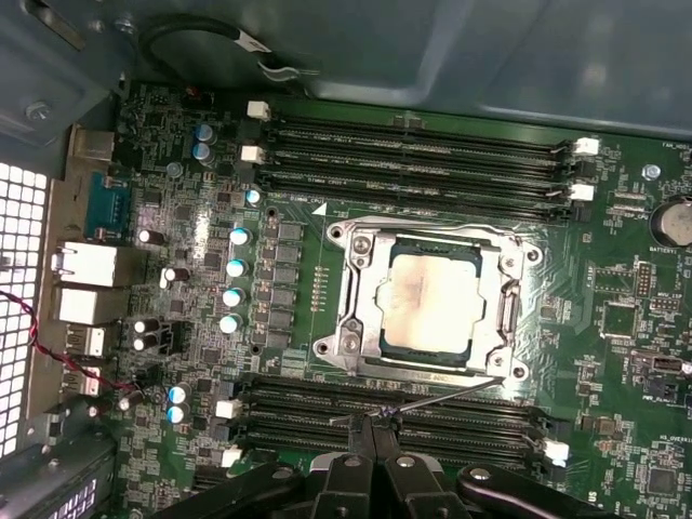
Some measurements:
I want to know how far the socket at pixel (431, 304) is from the green motherboard at pixel (196, 325).
a. 11.4 centimetres
b. 21.0 centimetres
a.
Give me the range from the camera to the green motherboard at pixel (196, 325).
a. 11.6 centimetres
b. 21.0 centimetres
c. 3.6 centimetres
d. 6.4 centimetres
b.
Depth ordering question: point (380, 43) in front of the socket at pixel (431, 304) relative to the camera?
a. No
b. Yes
b.
How far away from the viewer does point (98, 330) sit?
a. 38.1 centimetres
b. 19.5 centimetres
b.
How far does the camera sit from point (248, 457)?
a. 19.2 centimetres
b. 12.4 centimetres
c. 29.8 centimetres
d. 46.1 centimetres
a.
Which is closest to the camera between point (487, 336) and point (454, 62)?
a. point (454, 62)
b. point (487, 336)
a.
